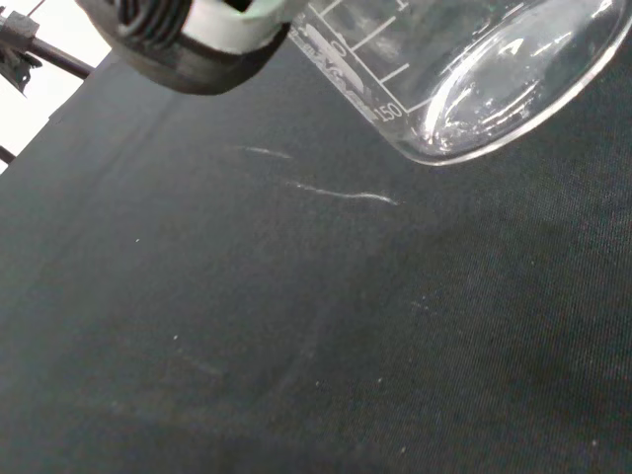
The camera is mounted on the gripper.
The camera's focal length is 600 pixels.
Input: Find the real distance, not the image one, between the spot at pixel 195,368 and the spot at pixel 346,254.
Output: 68 mm.
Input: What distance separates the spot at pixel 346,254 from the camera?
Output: 210 mm.
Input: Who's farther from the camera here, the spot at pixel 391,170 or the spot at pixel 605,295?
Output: The spot at pixel 391,170.
